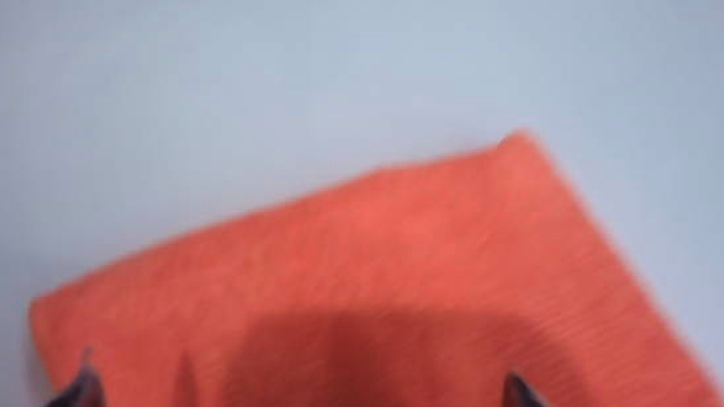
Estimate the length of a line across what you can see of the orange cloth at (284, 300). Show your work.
Physical size ≈ 15.4 cm
Opposite edges: (36, 300), (647, 300)
Size in the image = 647 − 36 = 611 px
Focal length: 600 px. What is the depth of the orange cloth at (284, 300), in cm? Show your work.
Depth = focal length × physical size ÷ size in the image = 600 × 15.4 ÷ 611 = 15.1 cm
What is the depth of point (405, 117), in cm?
20.7
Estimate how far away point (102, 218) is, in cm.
19.3
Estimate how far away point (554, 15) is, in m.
0.23
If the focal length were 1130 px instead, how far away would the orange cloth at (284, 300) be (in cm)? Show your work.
Depth = focal length × physical size ÷ size in the image = 1130 × 15.4 ÷ 611 = 28.5 cm
